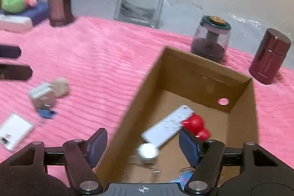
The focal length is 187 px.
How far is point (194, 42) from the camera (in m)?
0.617
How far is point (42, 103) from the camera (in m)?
0.399
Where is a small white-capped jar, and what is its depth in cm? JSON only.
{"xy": [147, 152], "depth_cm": 32.1}
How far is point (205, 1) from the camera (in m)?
1.185
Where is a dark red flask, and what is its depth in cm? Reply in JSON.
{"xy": [269, 56], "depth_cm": 54.0}
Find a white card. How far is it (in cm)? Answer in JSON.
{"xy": [12, 131], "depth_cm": 35.7}
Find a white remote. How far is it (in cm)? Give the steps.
Position in the image: (166, 127)
Endpoints: (163, 118), (175, 134)
Size in pixels = √((175 − 163)² + (134 − 118)²) = 20 px
Actual size ≈ 4.3 cm
Depth = focal length × actual size ÷ size in pixels = 187 × 4.3 ÷ 20 = 40.2 cm
